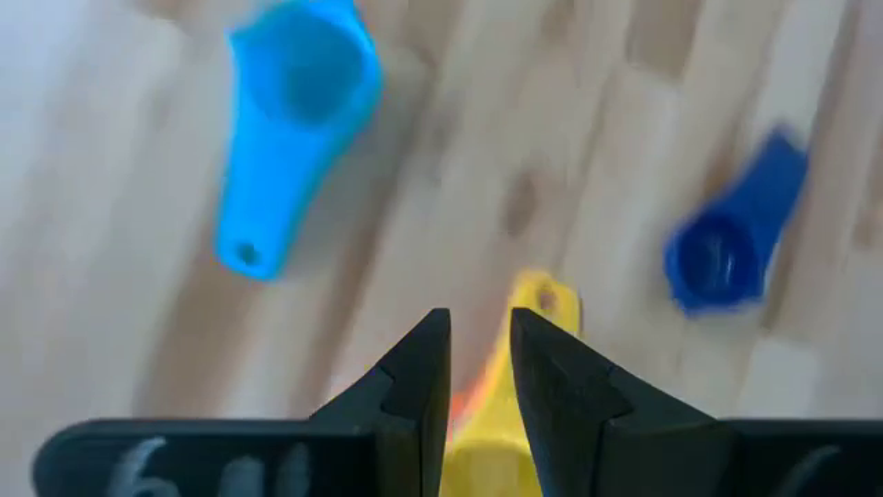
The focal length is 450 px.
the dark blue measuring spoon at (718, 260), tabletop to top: 0.022m
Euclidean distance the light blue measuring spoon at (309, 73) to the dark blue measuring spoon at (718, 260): 0.233m
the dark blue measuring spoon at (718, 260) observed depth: 0.241m
